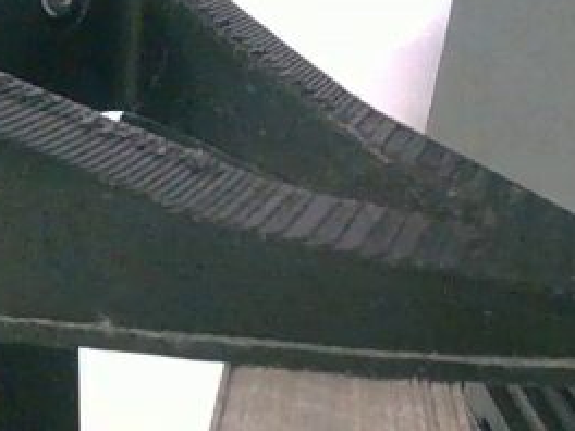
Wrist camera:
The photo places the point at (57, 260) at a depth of 2.6 in.
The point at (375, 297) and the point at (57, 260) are 1.0 in apart.
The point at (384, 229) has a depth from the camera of 2.7 in.
